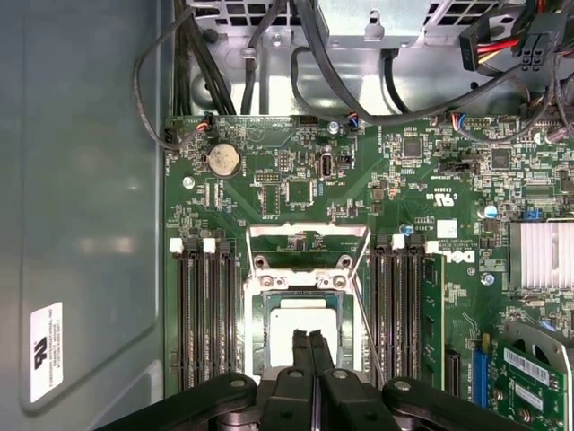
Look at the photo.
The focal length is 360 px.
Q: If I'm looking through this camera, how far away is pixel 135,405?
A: About 20.6 cm.
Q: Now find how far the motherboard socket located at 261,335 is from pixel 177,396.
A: About 13.8 cm.
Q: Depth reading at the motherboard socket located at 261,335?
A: About 23.3 cm.
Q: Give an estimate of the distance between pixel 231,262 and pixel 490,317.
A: About 17.5 cm.
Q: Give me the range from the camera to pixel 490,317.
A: About 23.4 cm.
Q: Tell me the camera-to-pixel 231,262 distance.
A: About 23.3 cm.
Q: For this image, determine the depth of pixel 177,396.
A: About 9.8 cm.
